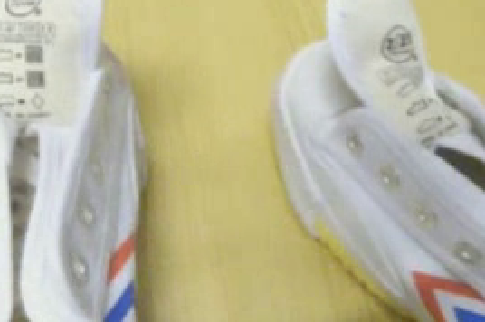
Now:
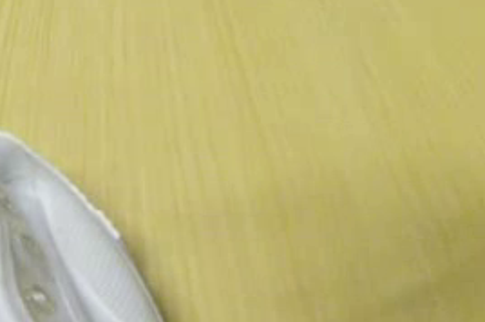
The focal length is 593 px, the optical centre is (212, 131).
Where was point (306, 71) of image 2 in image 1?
out of view
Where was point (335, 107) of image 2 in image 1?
out of view
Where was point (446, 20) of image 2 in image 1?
out of view
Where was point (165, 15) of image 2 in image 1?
out of view
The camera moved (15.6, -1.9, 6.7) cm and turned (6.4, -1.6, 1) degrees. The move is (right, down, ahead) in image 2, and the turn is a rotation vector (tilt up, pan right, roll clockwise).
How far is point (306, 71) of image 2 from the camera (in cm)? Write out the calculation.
In image 1: out of view, so can't triangulate
Estimated depth ≈ 27.3 cm
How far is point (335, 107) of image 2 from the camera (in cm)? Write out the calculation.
In image 1: out of view, so can't triangulate
Estimated depth ≈ 25.8 cm
